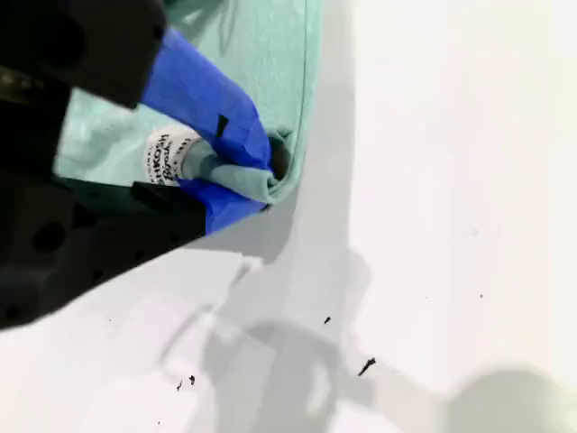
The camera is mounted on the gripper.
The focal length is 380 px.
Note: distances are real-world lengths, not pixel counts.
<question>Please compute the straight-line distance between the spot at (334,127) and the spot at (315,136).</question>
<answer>0.8 cm</answer>
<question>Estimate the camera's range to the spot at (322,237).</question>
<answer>13.2 cm</answer>
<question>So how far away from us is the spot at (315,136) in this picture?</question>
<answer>13.6 cm</answer>
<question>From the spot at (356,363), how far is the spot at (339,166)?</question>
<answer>6.9 cm</answer>
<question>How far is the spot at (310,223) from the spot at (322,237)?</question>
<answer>0.7 cm</answer>
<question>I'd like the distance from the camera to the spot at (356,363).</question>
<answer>12.1 cm</answer>
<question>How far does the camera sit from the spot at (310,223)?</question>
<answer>13.5 cm</answer>
